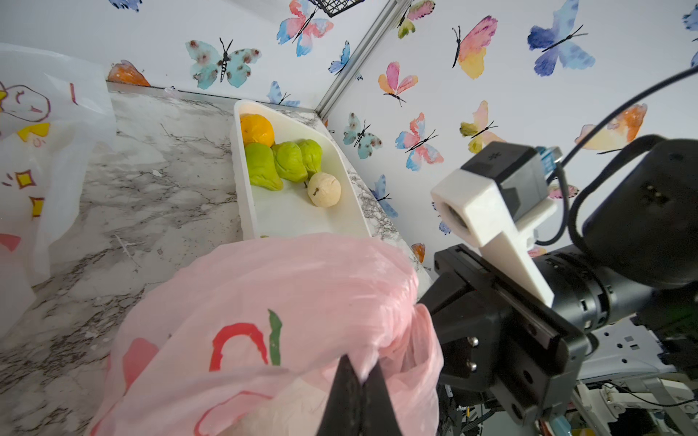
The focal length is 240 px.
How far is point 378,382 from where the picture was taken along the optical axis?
2.94 inches

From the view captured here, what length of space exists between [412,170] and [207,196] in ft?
1.890

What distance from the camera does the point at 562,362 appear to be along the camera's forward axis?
11.5cm

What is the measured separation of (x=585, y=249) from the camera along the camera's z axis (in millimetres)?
152

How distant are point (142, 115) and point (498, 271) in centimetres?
50.4

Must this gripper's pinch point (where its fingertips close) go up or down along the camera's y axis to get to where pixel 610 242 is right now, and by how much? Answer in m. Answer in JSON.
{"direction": "up", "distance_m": 0.040}

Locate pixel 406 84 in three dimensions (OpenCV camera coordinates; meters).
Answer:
(0.158, -0.371, 0.704)

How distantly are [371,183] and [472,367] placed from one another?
28.99 inches

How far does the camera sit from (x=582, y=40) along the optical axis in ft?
1.687

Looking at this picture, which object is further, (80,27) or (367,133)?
(367,133)

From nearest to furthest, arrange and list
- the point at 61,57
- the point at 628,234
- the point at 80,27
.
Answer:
the point at 628,234
the point at 61,57
the point at 80,27

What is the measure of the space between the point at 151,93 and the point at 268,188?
23.4 cm

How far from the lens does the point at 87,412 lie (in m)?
0.206

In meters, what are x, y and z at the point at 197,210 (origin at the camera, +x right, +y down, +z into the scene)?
(-0.228, -0.016, 0.360)

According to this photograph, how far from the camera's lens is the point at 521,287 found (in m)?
0.137

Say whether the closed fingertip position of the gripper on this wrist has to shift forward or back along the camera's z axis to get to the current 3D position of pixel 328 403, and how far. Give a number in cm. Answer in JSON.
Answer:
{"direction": "back", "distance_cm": 2.8}

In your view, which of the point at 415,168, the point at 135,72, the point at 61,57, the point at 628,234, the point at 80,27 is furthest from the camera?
the point at 415,168

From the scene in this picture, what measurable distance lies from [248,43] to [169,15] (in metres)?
0.142

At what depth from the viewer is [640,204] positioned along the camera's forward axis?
0.122 metres

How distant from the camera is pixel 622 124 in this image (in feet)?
1.704

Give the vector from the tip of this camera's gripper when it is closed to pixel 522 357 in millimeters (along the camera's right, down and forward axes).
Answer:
(90, 16, 34)

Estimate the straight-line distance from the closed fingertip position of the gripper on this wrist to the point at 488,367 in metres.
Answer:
0.094

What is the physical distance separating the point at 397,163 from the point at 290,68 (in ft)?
1.282

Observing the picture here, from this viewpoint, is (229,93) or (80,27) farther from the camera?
(229,93)

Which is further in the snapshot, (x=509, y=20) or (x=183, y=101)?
(x=509, y=20)

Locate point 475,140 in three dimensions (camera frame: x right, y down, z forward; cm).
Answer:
(33.2, -20.6, 65.9)

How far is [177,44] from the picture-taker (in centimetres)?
40.9
